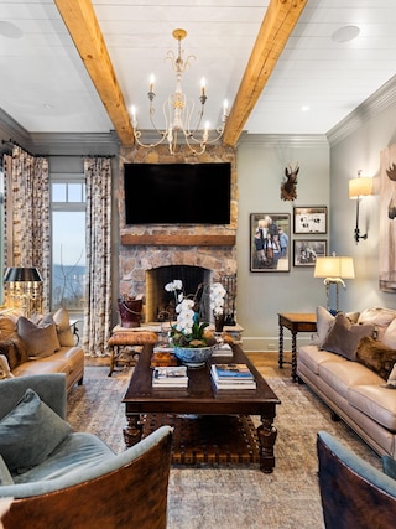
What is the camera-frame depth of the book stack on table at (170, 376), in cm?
276.4
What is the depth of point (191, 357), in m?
3.135
